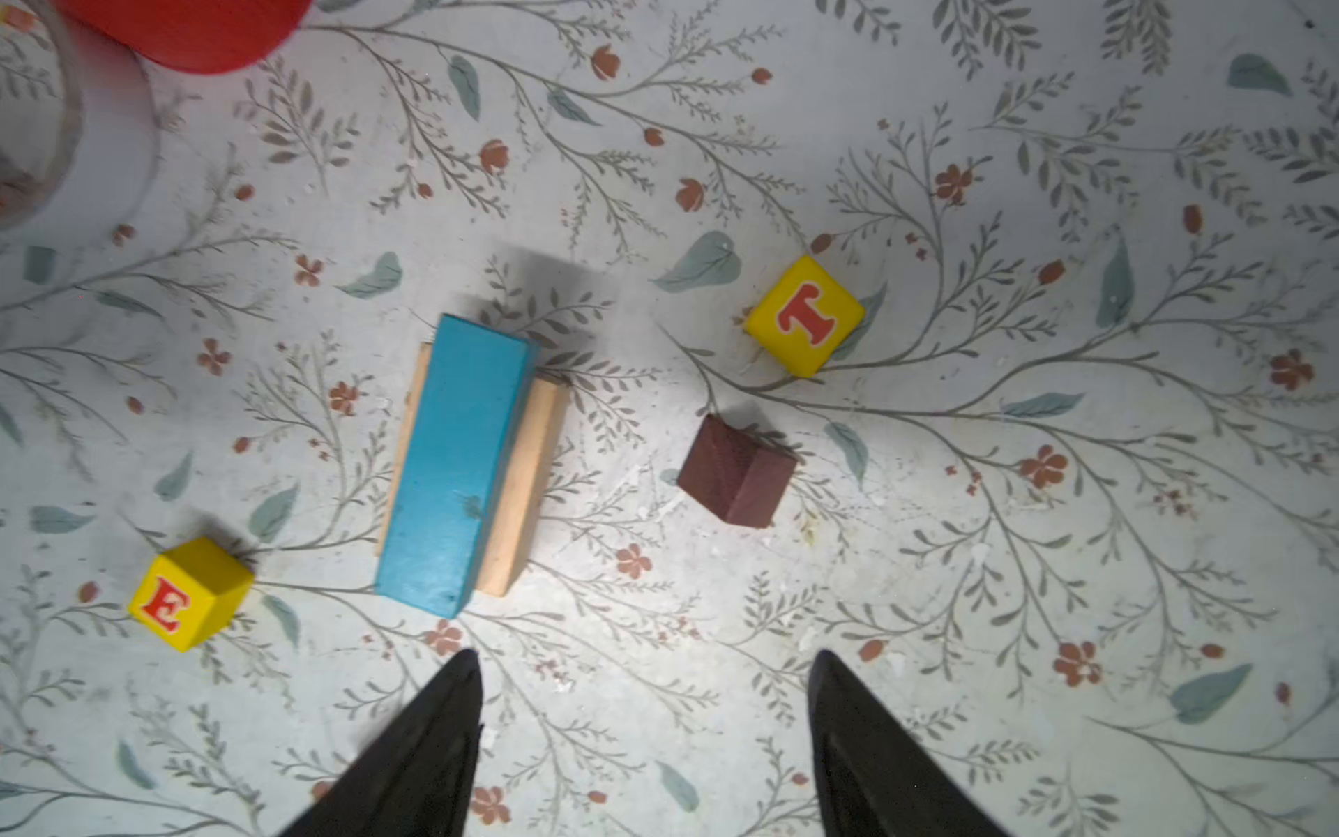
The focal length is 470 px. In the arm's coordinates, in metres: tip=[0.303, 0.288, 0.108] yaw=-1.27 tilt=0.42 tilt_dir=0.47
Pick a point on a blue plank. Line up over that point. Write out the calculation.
Blue plank: pixel (456, 464)
Where the gripper would land: (658, 529)
Offset right in the picture ≈ -0.062 m
Offset up in the picture ≈ 0.032 m
Picture right, in the arm's axes = (cos(yaw), sin(yaw)) = (cos(-1.27), sin(-1.27)) = (0.296, -0.955)
Picture up, in the arm's axes = (-sin(yaw), cos(yaw)) = (0.955, 0.296)
Move = offset right * picture right + offset up * picture up = -0.062 * (0.296, -0.955) + 0.032 * (0.955, 0.296) = (0.012, 0.069) m
Goal = tip + move = (0.303, 0.288) + (0.012, 0.069) = (0.315, 0.357) m
Length of the move = sqrt(0.012^2 + 0.069^2) = 0.070 m
Lined up before the move (within 0.02 m)? 0.070 >= 0.02, so no
